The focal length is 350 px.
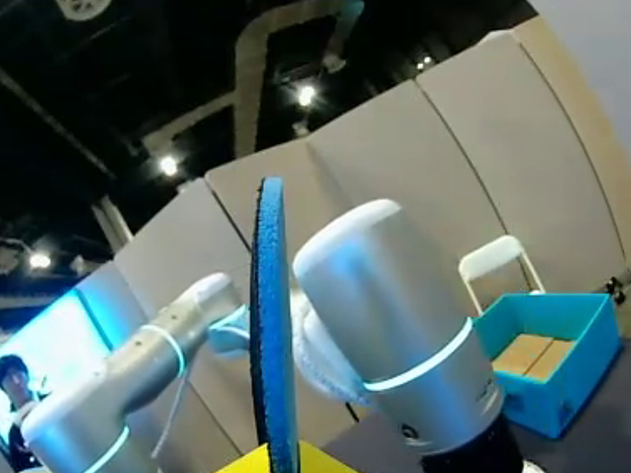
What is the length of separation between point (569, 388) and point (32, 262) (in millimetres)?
6379

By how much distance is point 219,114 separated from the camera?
16.611ft

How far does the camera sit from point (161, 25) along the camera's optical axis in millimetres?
3261

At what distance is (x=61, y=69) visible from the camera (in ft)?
9.263

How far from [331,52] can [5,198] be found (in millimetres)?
5121

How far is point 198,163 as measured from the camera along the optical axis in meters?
5.206

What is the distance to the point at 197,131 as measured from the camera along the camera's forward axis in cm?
509.1

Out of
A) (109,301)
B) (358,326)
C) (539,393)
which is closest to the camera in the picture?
(358,326)

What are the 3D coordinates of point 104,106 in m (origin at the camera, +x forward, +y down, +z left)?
(3.716, -1.804, 2.563)

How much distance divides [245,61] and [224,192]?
351.4 centimetres

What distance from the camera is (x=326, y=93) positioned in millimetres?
5456

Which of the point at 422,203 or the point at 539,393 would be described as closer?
the point at 539,393

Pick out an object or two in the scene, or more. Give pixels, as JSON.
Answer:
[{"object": "insole", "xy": [272, 339]}]

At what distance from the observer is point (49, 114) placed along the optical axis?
3.170 m

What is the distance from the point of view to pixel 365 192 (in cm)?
213.0

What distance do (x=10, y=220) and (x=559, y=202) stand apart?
636.2 cm

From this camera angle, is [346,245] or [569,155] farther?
[569,155]

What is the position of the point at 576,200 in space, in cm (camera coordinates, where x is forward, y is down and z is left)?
(184.0, -33.8, -168.1)
